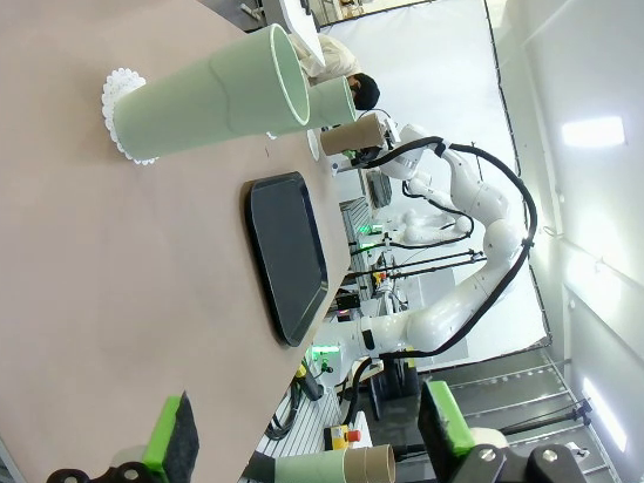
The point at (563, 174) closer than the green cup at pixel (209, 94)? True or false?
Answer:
false
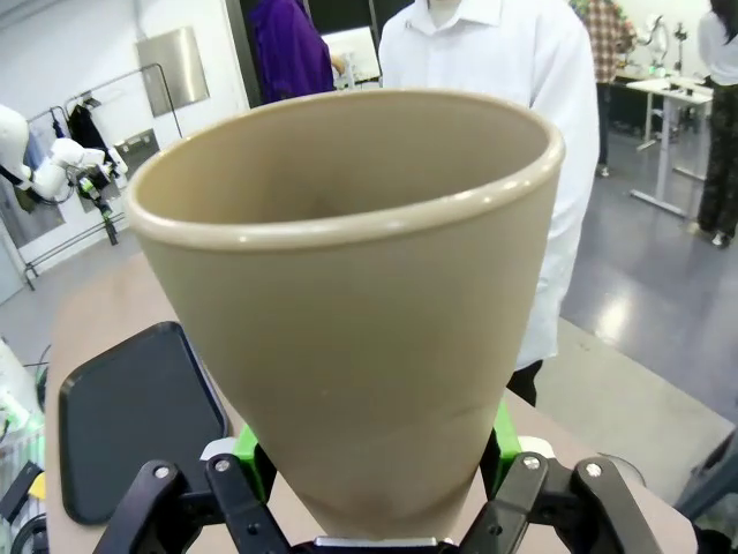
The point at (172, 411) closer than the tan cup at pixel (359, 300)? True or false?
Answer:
false
